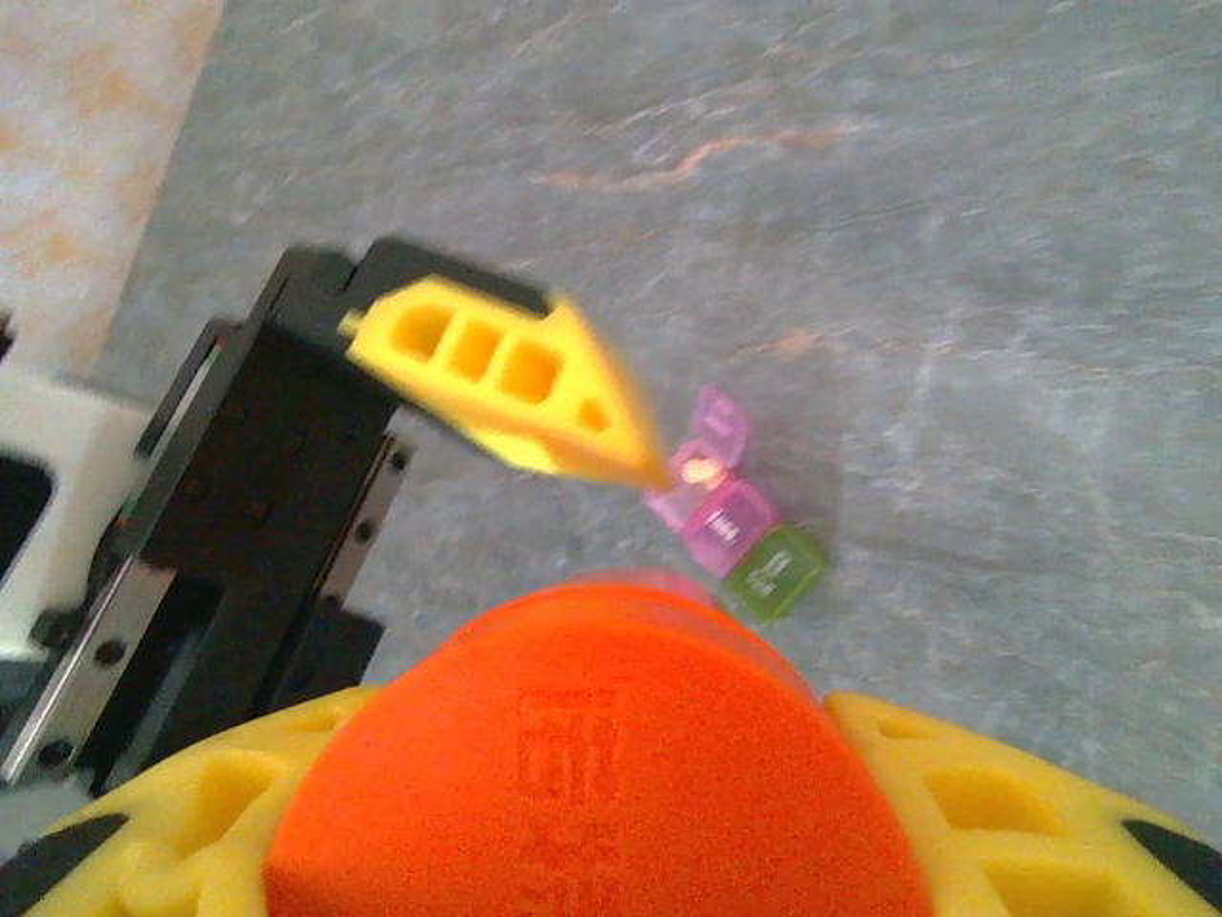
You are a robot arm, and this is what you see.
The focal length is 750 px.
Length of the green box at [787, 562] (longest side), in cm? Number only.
4
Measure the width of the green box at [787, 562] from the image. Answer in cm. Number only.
3
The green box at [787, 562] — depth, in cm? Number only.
32
